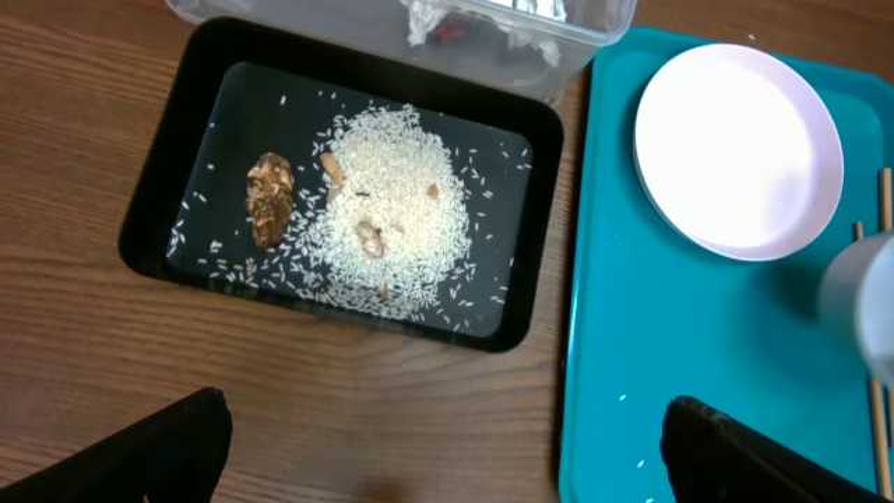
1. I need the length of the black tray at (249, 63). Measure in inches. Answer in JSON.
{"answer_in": 10.7}
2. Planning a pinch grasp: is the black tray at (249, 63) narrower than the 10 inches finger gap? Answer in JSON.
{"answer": true}
